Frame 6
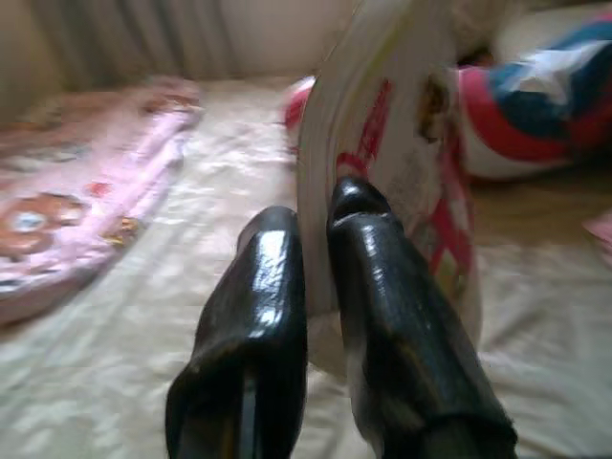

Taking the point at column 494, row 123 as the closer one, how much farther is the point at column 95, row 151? Approx. 417 millimetres
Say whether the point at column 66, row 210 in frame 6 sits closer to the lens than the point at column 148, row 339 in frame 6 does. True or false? False
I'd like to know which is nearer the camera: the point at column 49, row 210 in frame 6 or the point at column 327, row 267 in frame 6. The point at column 327, row 267 in frame 6
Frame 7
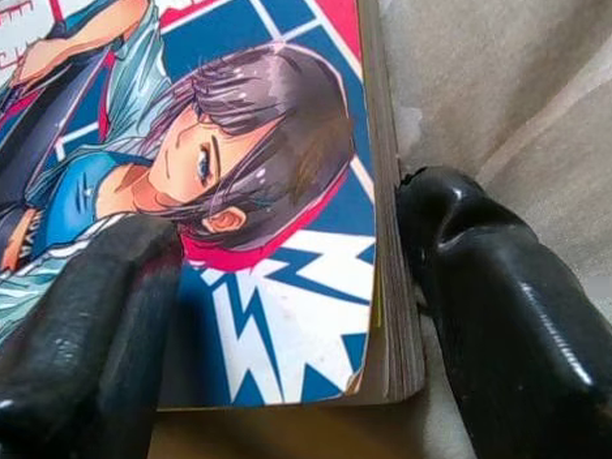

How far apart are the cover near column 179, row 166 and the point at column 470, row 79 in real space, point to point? Approx. 69 millimetres
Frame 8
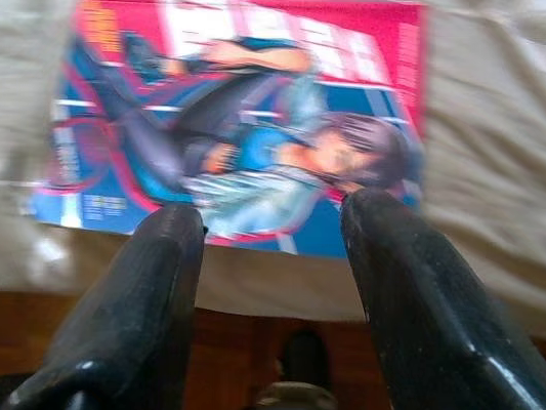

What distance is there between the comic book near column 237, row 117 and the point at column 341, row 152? Approx. 62 millimetres
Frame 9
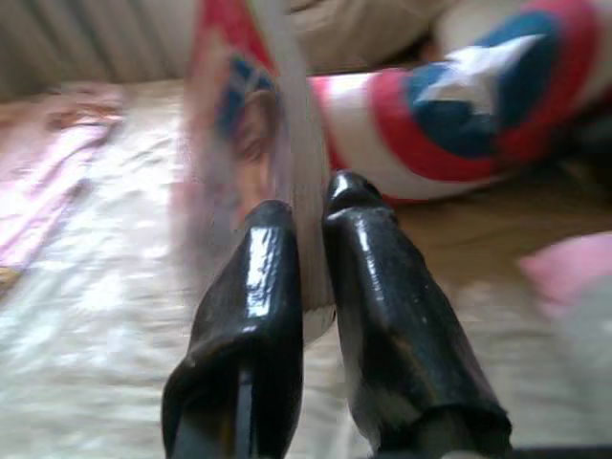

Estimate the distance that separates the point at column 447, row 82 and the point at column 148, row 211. Approx. 587 millimetres
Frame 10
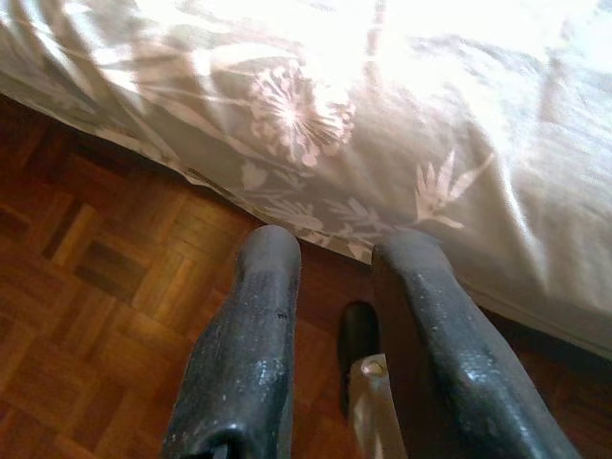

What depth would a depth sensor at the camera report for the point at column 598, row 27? Approx. 286 millimetres
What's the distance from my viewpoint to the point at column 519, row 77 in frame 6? Approx. 650 millimetres
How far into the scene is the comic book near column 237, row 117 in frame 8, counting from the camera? Approx. 231 millimetres
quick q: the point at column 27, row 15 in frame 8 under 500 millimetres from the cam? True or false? True
